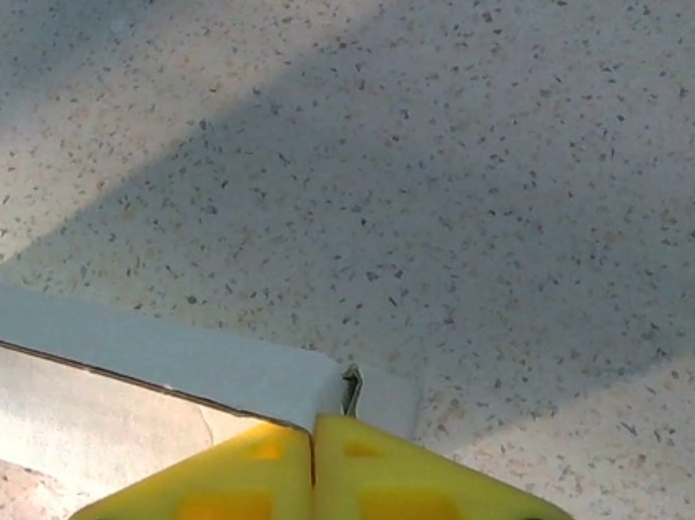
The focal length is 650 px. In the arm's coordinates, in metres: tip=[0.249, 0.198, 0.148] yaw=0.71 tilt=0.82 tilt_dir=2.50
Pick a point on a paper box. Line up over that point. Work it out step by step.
Paper box: at (93, 396)
Spot straight below the gripper: (406, 442)
Error right in the picture ≈ -0.033 m
Error up in the picture ≈ 0.008 m
Picture right, in the arm's axes = (cos(yaw), sin(yaw)) = (cos(0.71), sin(0.71)) = (0.758, 0.652)
Picture up, in the arm's axes = (-sin(yaw), cos(yaw)) = (-0.652, 0.758)
Move = error right × picture right + error up × picture up = -0.033 × (0.758, 0.652) + 0.008 × (-0.652, 0.758) = (-0.030, -0.015) m
Target = tip + move = (0.249, 0.198) + (-0.030, -0.015) = (0.219, 0.183) m
Length of the move = √((-0.030)² + (-0.015)²) = 0.034 m
Lined up before moving (within 0.02 m)? 0.034 ≥ 0.02, so no
